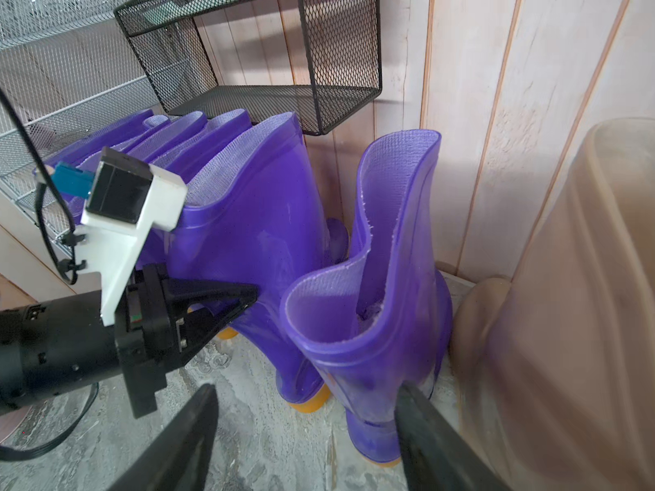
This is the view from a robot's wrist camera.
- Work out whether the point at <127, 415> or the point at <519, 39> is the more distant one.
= point at <127, 415>
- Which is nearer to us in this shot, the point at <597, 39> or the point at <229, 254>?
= point at <229, 254>
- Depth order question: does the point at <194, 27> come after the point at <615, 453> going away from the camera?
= Yep
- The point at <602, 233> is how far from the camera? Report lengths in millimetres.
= 116
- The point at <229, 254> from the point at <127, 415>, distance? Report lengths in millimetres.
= 346
